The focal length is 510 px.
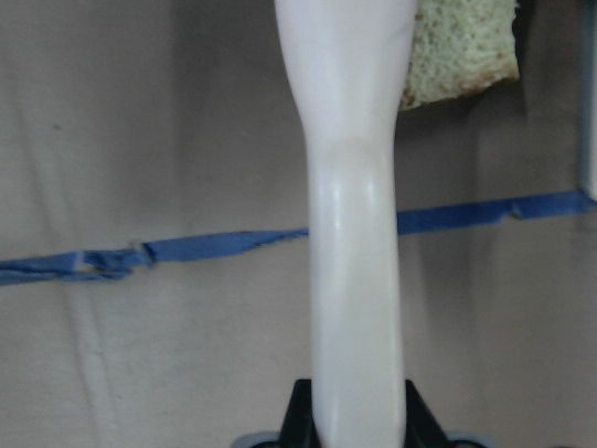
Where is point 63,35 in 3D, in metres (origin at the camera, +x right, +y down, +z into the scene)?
(-0.084, -0.067, 0.187)

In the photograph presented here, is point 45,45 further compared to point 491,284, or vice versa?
point 491,284

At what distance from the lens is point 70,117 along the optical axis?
0.635ft

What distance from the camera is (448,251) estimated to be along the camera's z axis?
0.209m

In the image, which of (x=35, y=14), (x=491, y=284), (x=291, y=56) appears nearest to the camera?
(x=291, y=56)

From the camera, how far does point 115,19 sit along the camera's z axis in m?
0.186

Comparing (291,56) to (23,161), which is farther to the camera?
(23,161)

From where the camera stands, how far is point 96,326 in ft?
0.700

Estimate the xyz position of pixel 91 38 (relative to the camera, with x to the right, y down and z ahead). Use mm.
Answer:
(-74, -67, 187)

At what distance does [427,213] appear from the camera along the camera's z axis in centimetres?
20.5

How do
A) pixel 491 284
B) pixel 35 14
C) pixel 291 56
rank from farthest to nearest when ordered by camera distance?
pixel 491 284
pixel 35 14
pixel 291 56

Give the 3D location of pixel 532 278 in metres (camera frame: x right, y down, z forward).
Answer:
(0.099, 0.023, 0.213)

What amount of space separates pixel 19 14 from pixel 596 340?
0.871 feet

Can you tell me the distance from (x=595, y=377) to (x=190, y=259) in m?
0.188

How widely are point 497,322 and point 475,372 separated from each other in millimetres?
25

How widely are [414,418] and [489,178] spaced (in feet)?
0.361

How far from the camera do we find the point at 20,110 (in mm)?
193

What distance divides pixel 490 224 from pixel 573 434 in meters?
0.113

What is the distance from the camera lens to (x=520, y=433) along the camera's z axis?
23.2 centimetres

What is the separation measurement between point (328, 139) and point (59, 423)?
0.581 feet

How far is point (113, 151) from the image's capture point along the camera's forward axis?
197mm

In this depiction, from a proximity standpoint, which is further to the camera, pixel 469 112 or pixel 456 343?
pixel 456 343

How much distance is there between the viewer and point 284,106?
194 millimetres
